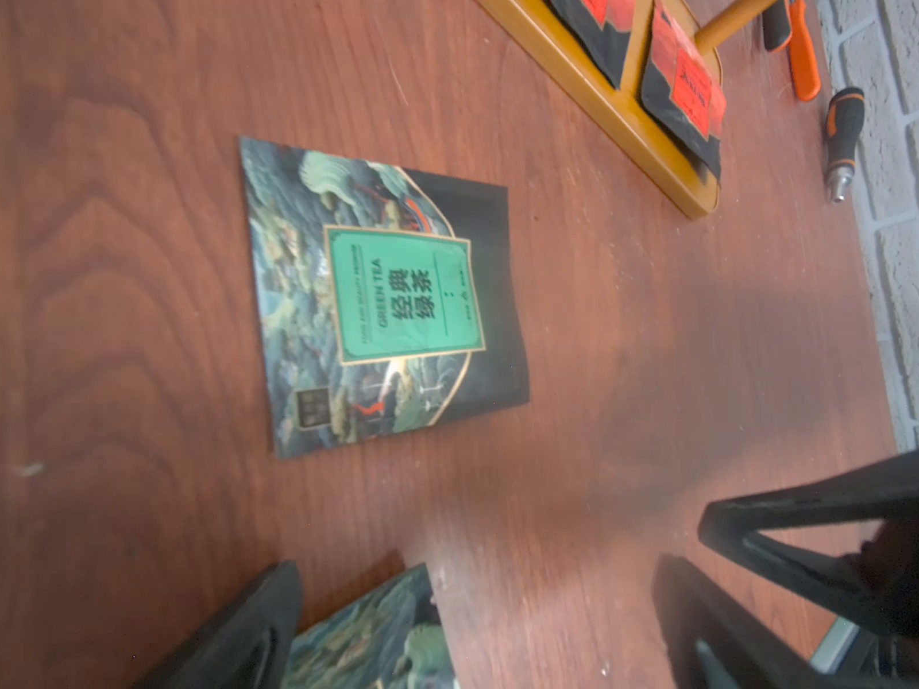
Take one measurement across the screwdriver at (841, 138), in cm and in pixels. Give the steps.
Actual size ≈ 14.2 cm
Edge pixels: (832, 200), (850, 86)
Apparent size = sqrt((850 - 832)^2 + (200 - 86)^2) = 115 px
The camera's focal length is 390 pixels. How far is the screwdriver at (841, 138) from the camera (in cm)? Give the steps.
Depth = focal length * actual size / apparent size = 390 * 14.2 / 115 = 48.2 cm
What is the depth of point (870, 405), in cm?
45.5
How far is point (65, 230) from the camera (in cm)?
8.4
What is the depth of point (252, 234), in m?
0.102
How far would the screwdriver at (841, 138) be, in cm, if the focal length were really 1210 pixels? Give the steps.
Depth = focal length * actual size / apparent size = 1210 * 14.2 / 115 = 149.4 cm
